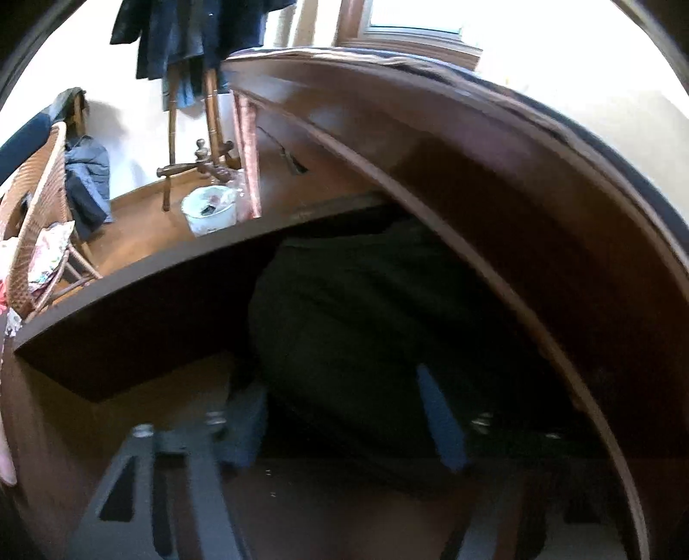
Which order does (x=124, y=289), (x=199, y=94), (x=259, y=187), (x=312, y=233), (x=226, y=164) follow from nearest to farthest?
(x=124, y=289) < (x=312, y=233) < (x=259, y=187) < (x=199, y=94) < (x=226, y=164)

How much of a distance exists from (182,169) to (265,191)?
3.111 ft

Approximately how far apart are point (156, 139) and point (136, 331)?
55.50 inches

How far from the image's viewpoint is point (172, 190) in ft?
3.48

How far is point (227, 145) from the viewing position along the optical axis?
102.4cm

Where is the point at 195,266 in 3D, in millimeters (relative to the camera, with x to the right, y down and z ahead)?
(-55, -11, 84)

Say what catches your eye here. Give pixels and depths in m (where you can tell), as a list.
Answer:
- wicker chair (38, 216)
- small white bin (211, 210)
- open wooden drawer (129, 310): 0.076 m

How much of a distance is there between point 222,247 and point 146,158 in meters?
1.48

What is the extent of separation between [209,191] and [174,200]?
331 millimetres

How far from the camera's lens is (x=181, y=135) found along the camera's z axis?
898mm

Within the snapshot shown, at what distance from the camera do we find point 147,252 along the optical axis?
83.3 cm

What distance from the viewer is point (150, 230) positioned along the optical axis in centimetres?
90.7

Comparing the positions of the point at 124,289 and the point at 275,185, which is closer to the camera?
the point at 124,289

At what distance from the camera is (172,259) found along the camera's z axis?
7.8cm

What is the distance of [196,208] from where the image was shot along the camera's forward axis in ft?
2.78

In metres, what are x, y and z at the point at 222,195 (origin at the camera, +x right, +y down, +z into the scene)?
(-0.460, -0.372, 0.846)

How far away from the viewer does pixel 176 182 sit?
3.429 ft

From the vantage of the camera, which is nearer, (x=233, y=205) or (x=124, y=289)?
(x=124, y=289)
